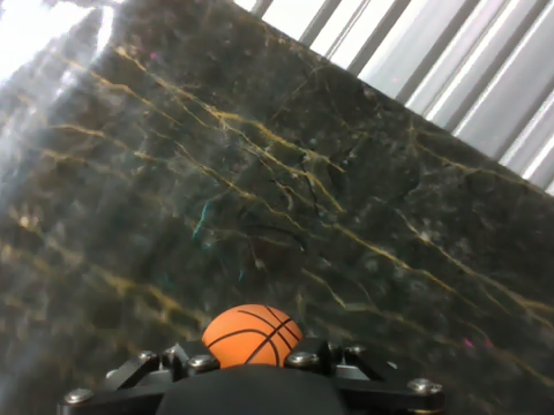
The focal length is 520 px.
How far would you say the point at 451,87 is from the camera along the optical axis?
1.214ft

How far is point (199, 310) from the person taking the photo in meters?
0.393

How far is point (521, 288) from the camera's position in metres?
0.380

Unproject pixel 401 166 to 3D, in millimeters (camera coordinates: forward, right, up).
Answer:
(375, 89, 29)

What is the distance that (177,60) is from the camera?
1.228 ft

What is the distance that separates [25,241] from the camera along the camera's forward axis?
15.49 inches

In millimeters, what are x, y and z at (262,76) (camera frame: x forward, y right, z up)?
(373, -10, 94)

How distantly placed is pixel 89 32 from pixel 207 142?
11.6 centimetres

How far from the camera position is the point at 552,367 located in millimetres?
385

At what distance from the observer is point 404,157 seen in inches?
14.75

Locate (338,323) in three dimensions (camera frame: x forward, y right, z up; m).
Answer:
(0.389, 0.046, -0.086)

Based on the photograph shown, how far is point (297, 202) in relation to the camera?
0.381 meters

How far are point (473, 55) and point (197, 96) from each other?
0.642 feet

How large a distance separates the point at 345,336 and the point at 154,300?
0.146 meters

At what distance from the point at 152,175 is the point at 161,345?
0.130 metres

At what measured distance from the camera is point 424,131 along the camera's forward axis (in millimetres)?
373

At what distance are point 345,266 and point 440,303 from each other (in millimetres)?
73

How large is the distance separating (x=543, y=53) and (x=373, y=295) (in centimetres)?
20.6
